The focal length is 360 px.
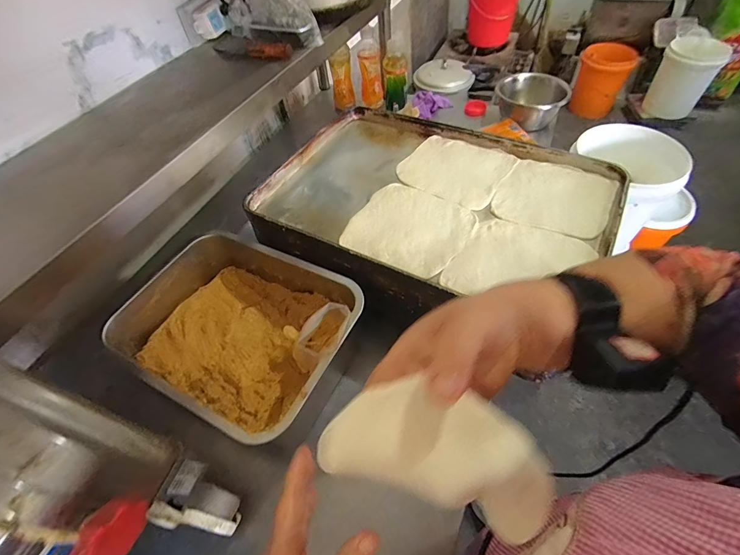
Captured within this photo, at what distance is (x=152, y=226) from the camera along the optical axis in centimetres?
87.2

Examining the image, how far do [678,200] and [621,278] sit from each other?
5.062ft

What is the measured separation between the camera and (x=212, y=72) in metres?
0.718

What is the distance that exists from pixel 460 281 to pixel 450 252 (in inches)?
2.35

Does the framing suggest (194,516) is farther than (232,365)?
No

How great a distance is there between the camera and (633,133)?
3.666 feet

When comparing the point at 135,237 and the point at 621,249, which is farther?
the point at 621,249

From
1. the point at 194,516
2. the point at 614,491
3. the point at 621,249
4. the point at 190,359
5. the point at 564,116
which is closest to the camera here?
the point at 614,491

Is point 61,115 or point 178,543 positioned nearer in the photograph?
point 178,543

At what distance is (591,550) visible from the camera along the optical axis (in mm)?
231

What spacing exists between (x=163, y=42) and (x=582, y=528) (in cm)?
102.6

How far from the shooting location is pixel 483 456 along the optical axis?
0.181 metres

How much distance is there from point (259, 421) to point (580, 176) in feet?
2.296

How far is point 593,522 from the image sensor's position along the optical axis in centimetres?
24.6

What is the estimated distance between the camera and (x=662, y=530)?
0.211 meters

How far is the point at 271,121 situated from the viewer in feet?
3.722

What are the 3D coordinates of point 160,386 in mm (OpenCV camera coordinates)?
(-279, 146, 482)

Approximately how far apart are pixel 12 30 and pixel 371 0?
0.676 m

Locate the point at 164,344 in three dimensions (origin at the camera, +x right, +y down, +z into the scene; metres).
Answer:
(-0.338, 0.111, 0.594)

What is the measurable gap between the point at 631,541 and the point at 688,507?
1.56 inches

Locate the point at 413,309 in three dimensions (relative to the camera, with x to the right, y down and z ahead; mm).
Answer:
(73, 53, 590)

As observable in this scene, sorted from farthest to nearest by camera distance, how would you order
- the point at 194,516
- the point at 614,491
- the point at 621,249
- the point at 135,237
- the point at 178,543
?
the point at 621,249 → the point at 135,237 → the point at 178,543 → the point at 194,516 → the point at 614,491

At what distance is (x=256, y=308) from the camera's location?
64.6 centimetres
